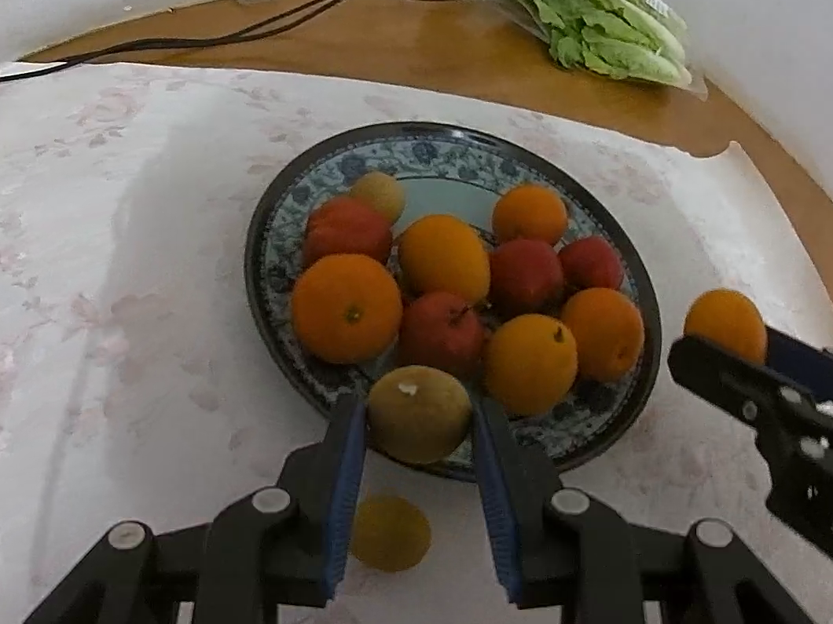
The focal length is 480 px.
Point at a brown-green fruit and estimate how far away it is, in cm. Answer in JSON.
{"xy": [418, 406], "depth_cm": 11.6}
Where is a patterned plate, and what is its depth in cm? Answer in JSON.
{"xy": [449, 169], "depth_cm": 23.8}
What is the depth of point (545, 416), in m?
0.17
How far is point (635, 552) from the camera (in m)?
0.06
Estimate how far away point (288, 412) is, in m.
0.15
